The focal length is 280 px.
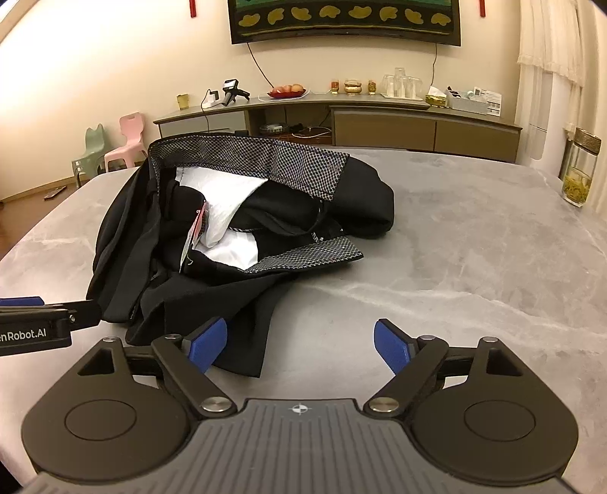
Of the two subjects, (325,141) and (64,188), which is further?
(64,188)

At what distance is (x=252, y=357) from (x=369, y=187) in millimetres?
239

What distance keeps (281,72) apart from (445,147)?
3.643 ft

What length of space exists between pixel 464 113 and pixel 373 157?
1319 mm

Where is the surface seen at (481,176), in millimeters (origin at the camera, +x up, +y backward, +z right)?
(140, -423, 335)

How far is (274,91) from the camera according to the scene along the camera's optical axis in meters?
1.509

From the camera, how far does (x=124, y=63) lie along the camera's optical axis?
59.10 inches

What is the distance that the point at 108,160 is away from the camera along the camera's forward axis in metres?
1.703

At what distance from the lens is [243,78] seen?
5.222 ft

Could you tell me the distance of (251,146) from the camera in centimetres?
31.1

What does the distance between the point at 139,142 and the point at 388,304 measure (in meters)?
2.225

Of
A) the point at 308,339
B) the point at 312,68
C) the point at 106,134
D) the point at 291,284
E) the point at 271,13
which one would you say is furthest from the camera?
the point at 106,134

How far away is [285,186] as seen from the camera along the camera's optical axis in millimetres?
308

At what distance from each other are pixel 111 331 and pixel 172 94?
2.032 metres

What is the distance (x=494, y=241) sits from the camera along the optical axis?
0.310 m

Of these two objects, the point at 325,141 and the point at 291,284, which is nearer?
the point at 291,284

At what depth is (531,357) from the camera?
185mm

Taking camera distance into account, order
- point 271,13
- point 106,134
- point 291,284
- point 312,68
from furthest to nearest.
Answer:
1. point 106,134
2. point 312,68
3. point 271,13
4. point 291,284

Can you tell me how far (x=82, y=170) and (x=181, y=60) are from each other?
1226mm

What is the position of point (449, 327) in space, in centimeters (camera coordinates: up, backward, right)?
(-6.8, -22.9, 14.0)

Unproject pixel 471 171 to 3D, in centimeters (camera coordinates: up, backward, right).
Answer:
(15.2, -44.1, 32.4)

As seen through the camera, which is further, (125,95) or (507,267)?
(125,95)

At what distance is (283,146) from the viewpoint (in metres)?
0.292
